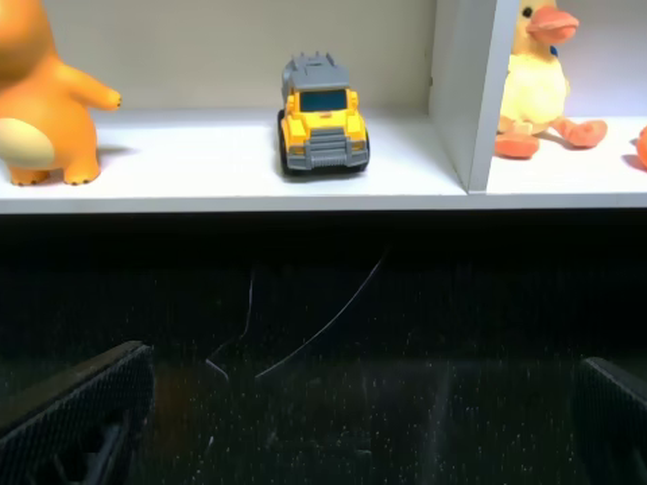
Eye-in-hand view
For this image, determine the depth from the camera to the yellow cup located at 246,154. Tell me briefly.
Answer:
I can't see the yellow cup here.
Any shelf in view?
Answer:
Yes.
